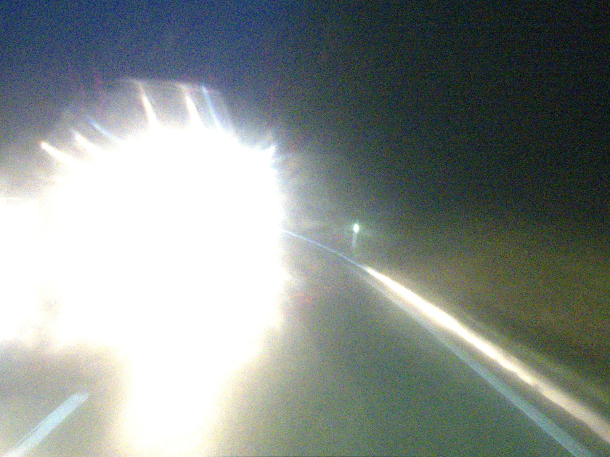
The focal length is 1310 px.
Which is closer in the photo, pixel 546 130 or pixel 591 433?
pixel 591 433

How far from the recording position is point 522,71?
37.3 m

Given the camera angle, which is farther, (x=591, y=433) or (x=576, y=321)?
(x=576, y=321)

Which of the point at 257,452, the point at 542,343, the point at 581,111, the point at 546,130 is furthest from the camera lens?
the point at 546,130

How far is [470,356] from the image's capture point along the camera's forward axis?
542 inches

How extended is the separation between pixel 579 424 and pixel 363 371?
329cm

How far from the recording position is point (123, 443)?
8.48 metres

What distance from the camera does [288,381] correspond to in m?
11.4

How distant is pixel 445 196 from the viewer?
5054cm

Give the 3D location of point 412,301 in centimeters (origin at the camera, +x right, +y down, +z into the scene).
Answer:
(177, 120, 2155)

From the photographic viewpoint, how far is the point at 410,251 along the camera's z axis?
38.1 metres

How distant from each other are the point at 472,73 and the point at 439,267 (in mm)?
15523

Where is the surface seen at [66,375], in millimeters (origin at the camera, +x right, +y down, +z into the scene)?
(-2146, 1316, 11796)

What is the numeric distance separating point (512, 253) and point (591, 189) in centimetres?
475

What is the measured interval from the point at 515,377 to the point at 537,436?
11.0 ft

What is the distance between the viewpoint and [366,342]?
49.2 ft

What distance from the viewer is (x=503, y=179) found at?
40.7 meters

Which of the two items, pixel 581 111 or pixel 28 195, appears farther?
pixel 581 111

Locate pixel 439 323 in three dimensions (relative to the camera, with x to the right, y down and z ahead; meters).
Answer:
(1.77, 1.25, 17.28)

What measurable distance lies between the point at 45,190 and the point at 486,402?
4.58 metres

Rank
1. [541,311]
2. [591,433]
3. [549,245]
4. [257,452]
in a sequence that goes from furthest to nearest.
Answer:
[549,245]
[541,311]
[591,433]
[257,452]

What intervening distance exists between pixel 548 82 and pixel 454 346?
2218 centimetres

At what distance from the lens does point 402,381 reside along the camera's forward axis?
1161 centimetres
